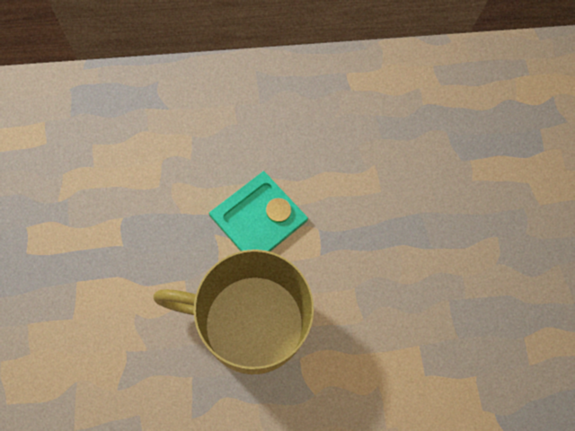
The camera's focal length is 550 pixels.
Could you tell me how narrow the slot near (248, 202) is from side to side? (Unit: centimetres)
~1.3 cm
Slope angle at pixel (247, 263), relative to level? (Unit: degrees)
~89 deg
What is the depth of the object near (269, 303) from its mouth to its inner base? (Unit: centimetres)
~7.9 cm
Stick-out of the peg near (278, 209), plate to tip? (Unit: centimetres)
~0.7 cm
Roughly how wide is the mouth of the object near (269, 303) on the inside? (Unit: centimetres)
~9.3 cm
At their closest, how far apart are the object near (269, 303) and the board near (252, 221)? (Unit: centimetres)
~1.1 cm
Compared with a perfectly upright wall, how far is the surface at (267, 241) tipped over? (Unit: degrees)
~90 deg
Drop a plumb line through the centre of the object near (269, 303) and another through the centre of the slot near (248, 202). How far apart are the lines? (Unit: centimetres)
~12.1 cm
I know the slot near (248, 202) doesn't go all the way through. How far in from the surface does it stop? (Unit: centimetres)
~0.7 cm
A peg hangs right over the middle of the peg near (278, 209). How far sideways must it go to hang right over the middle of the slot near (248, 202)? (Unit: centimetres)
~3.2 cm
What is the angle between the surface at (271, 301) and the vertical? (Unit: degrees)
~90 deg
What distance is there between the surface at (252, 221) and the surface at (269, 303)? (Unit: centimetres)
~8.3 cm
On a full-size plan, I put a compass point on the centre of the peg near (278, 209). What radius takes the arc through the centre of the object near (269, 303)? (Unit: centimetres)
~11.3 cm
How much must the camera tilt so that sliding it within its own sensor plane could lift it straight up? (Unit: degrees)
~69 deg
